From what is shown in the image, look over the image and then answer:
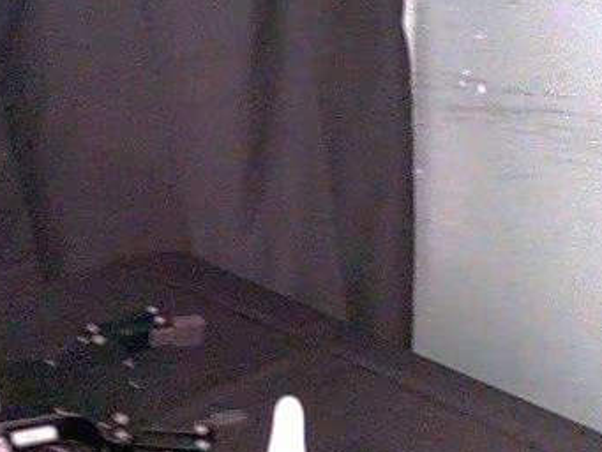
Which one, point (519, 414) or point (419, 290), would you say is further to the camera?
point (419, 290)

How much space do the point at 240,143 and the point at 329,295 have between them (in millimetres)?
259

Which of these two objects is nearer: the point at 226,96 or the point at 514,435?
the point at 514,435

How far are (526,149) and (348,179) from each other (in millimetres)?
225

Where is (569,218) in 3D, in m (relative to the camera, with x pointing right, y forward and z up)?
(0.303, 0.823, 0.008)

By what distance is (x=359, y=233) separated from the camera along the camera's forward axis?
3.155ft

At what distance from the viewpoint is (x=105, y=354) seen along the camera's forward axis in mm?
390

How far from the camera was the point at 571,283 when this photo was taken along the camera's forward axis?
0.842m

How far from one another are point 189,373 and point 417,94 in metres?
0.507

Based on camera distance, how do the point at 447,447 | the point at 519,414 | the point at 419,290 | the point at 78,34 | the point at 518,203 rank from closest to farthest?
the point at 447,447
the point at 519,414
the point at 78,34
the point at 518,203
the point at 419,290

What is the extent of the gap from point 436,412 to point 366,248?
1.445 feet

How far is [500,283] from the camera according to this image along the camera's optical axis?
2.993 ft

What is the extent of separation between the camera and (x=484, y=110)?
0.867 meters

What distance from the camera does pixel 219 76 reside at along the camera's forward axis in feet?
2.800

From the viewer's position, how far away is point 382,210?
0.942 m

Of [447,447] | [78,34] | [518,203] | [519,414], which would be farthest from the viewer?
[518,203]

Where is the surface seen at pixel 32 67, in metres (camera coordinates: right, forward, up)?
(-0.294, 0.746, 0.173)

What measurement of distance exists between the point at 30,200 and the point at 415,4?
526 mm

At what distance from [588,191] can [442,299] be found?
265 mm

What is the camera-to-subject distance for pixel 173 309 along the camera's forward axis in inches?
28.72

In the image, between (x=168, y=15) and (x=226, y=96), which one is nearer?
(x=168, y=15)

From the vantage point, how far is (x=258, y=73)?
87.0cm

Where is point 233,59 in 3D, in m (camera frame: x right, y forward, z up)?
(-0.083, 0.852, 0.202)
